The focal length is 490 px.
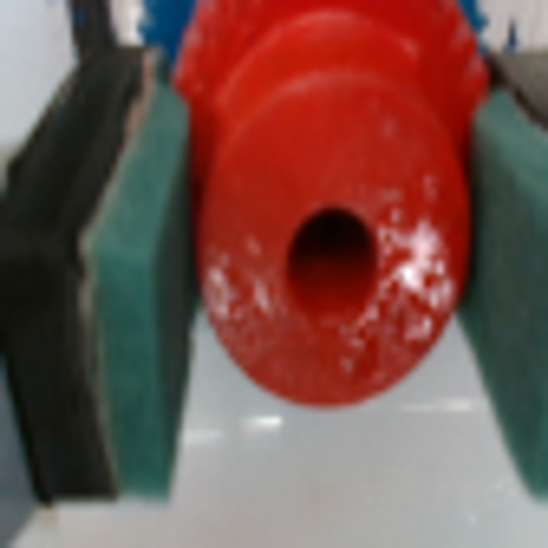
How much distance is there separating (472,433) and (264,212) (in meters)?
0.381

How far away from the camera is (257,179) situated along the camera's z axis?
0.086m

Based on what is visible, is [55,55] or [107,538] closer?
[55,55]

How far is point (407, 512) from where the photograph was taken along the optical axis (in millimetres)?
420

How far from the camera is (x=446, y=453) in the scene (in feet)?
1.311

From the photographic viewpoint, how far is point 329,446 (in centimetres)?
39.2

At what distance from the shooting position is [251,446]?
1.276ft

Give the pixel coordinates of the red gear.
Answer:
(322, 225)

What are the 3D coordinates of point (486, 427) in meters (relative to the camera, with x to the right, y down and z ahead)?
(0.179, 0.132, 0.393)

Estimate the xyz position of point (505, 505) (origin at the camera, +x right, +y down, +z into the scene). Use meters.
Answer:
(0.220, 0.224, 0.425)

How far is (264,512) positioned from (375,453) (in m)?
0.114

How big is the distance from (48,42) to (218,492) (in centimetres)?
38.2

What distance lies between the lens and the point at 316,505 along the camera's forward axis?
0.412m

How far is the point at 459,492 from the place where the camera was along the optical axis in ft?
1.360

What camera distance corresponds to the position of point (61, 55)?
305 millimetres

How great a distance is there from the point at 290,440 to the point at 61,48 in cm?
34.0
